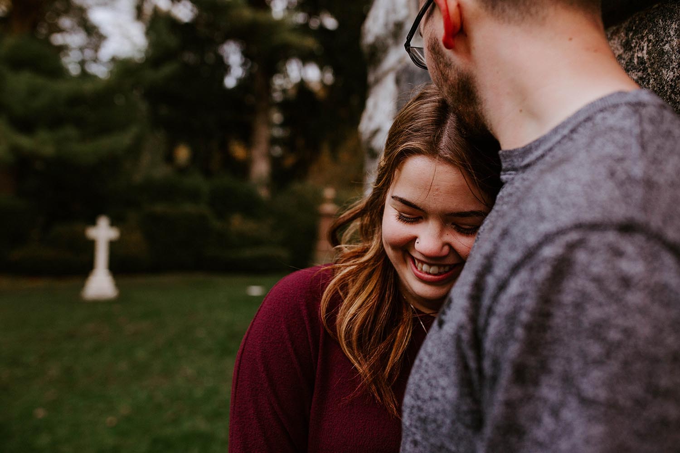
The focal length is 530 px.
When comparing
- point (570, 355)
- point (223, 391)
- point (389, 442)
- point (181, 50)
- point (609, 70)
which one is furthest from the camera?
point (181, 50)

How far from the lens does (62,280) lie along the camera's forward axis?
1152cm

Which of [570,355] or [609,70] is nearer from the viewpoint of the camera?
[570,355]

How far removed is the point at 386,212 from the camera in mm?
1418

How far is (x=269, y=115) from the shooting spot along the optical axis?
609 inches

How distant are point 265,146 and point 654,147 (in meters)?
15.3

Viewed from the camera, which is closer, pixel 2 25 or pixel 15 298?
pixel 15 298

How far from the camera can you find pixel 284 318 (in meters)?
1.43

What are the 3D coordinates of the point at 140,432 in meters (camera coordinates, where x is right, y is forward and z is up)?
(-1.65, 4.36, -1.70)

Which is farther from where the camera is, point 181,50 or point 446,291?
point 181,50

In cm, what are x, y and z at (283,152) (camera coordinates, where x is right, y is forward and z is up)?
(-182, 1688, 237)

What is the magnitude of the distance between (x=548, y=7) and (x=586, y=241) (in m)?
0.38

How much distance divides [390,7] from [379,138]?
62 cm

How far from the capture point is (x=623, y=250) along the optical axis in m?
0.59

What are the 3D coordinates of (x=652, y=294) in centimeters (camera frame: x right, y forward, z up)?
(34, 58, -7)

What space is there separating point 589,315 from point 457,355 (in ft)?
0.64

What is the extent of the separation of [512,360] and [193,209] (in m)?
13.1

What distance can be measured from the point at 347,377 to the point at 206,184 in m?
13.5

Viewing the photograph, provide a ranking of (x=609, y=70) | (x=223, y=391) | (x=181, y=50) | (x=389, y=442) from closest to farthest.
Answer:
1. (x=609, y=70)
2. (x=389, y=442)
3. (x=223, y=391)
4. (x=181, y=50)

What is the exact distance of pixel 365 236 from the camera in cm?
170

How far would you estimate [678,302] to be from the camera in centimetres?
58

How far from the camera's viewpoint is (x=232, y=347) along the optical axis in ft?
22.1

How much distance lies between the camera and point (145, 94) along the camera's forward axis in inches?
576
